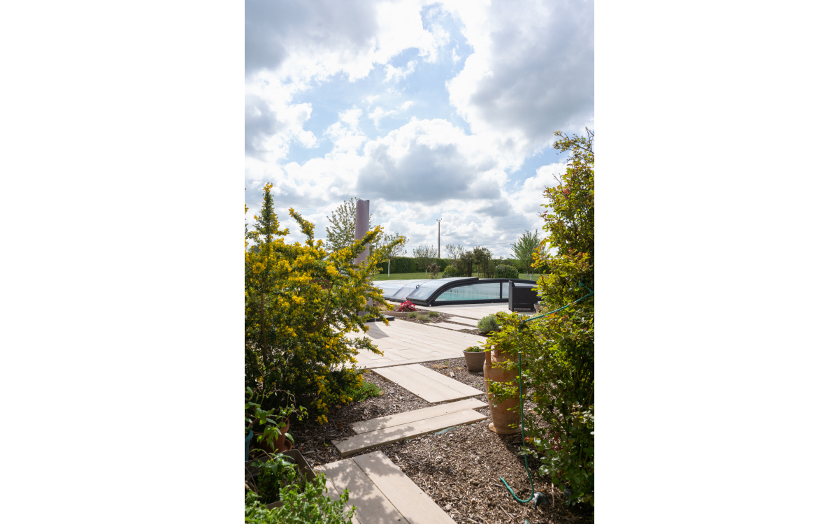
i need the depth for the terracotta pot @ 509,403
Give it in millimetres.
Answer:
~3072 mm
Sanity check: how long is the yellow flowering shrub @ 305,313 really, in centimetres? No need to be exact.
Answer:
~175 cm
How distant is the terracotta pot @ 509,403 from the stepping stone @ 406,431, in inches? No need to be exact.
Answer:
~30 in
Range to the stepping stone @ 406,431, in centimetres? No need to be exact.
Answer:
~313 cm
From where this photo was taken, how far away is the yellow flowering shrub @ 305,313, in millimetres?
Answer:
~3158 mm
